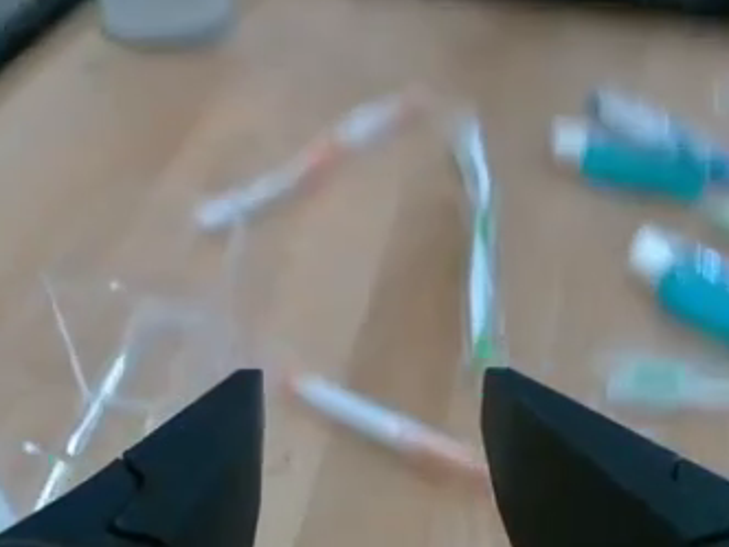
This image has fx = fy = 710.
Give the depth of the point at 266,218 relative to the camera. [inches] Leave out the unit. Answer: 16
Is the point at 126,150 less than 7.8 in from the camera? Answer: No
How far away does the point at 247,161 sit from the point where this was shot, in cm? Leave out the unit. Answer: 43
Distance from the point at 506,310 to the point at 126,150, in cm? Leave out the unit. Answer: 25
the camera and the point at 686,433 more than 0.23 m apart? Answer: Yes
